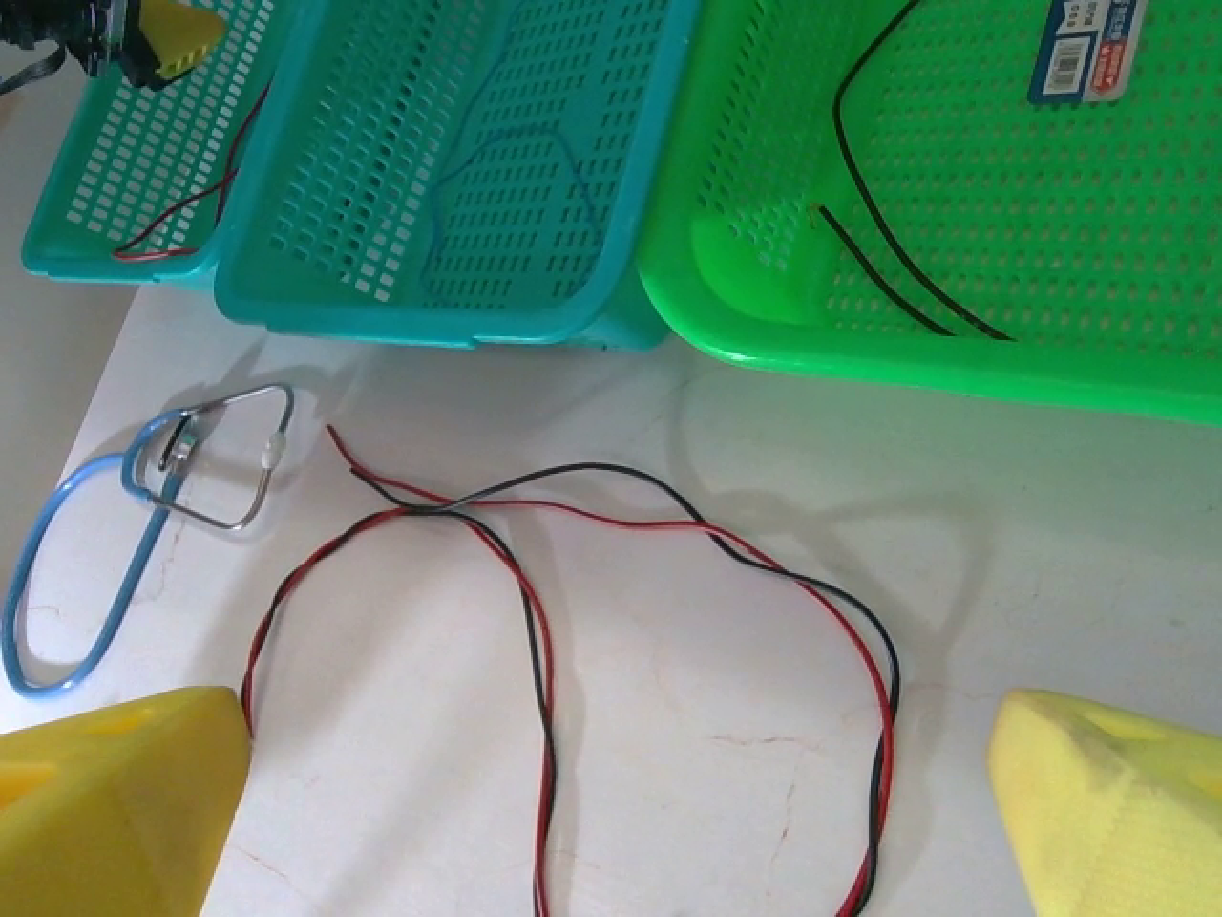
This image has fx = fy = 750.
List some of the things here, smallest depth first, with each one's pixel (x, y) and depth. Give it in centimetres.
- bright green plastic basket: [1087, 234]; 29.2 cm
- blue and white package: [1089, 48]; 30.7 cm
- red and black wire: [405, 499]; 43.4 cm
- teal plastic basket: [426, 172]; 48.2 cm
- blue stethoscope: [174, 461]; 54.5 cm
- teal plastic basket: [128, 155]; 58.1 cm

